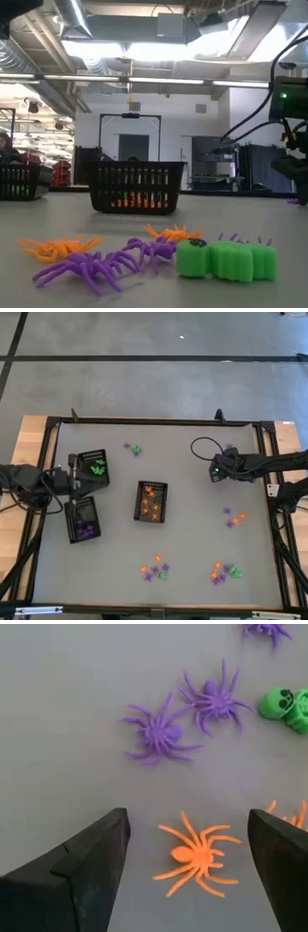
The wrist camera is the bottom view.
The lateral and vertical move bringing the gripper in line with the green skeleton at x=303, y=709 is 5 cm to the right and 4 cm up.
The depth at the green skeleton at x=303, y=709 is 11 cm.
